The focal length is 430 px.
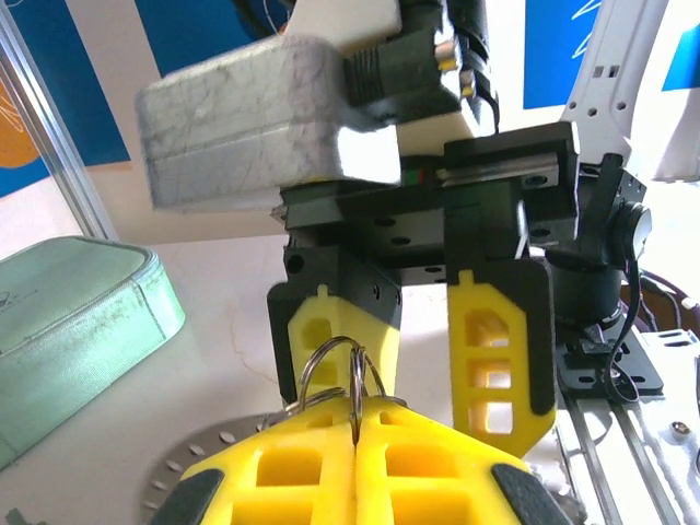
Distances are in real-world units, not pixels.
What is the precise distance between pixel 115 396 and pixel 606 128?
479 millimetres

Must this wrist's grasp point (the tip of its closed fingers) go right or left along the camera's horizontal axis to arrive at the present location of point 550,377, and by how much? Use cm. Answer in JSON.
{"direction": "right", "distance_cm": 4.8}

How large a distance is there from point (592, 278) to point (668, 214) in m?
0.282

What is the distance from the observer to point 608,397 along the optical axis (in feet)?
1.037

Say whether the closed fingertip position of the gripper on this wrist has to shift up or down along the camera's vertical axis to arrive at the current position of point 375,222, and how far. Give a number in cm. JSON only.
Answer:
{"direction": "up", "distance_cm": 4.7}

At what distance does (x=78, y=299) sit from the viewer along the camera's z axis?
41.0 centimetres

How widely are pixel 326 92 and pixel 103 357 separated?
43.3 centimetres

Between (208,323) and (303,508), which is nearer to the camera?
(303,508)

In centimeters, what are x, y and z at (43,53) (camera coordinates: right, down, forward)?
(-49.6, -33.7, 68.7)

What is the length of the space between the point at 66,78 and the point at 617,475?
886 millimetres

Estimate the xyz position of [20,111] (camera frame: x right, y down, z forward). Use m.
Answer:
(-0.545, -0.249, 0.703)

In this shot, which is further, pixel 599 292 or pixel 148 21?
pixel 148 21

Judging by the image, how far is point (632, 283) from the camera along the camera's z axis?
0.320 metres

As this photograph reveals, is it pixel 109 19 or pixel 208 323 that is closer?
pixel 208 323

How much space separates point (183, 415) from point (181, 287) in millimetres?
240

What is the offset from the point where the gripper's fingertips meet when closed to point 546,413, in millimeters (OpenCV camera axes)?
(47, 3, 12)

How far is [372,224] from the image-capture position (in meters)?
0.128

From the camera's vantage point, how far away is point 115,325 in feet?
1.372

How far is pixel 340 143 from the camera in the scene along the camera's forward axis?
7.1 cm

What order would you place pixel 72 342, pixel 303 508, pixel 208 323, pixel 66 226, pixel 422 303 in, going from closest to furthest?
pixel 303 508 → pixel 72 342 → pixel 422 303 → pixel 208 323 → pixel 66 226

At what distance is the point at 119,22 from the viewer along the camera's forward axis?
643mm

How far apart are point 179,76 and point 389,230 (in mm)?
74

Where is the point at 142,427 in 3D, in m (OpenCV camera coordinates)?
(-0.181, 0.144, 0.371)

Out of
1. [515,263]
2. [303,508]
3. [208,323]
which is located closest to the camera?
[303,508]

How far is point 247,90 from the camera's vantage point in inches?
2.77

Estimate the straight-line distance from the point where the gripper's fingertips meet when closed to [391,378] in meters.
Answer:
0.069

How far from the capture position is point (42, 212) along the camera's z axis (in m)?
0.735
